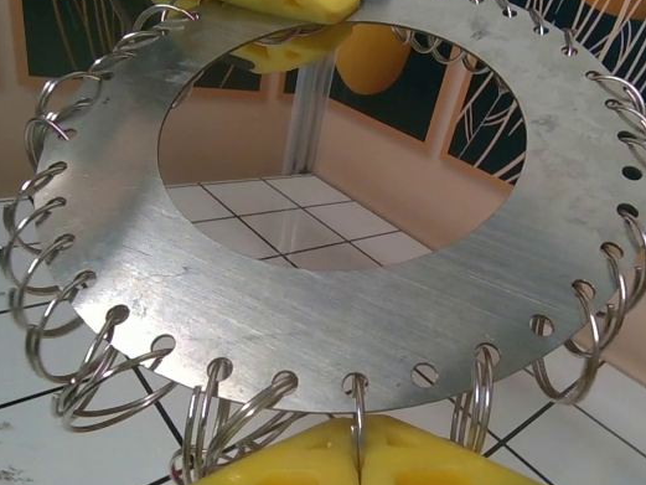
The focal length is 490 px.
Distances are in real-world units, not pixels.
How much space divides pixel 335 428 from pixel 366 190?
0.698m

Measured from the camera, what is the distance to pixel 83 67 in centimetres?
61.3

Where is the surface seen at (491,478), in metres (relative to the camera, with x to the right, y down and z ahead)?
(0.023, 0.032, 0.064)

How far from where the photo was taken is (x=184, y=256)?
9.9 centimetres

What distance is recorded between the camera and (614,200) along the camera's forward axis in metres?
0.099

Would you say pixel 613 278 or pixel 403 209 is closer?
pixel 613 278

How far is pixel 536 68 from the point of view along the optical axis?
0.124m

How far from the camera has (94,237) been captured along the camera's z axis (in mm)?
102

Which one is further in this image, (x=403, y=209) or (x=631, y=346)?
(x=403, y=209)

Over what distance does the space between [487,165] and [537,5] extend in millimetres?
181

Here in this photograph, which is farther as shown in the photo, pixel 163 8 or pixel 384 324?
pixel 163 8

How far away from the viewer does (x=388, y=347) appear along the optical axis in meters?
0.086

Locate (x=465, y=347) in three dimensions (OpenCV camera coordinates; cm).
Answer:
(2.5, 1.9, 8.5)

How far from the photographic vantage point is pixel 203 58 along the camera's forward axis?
0.449 feet

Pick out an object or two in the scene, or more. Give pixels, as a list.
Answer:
- keyring (326, 309)

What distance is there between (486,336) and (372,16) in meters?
0.101

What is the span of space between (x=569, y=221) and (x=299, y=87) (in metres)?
0.756

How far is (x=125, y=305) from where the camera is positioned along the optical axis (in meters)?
0.093
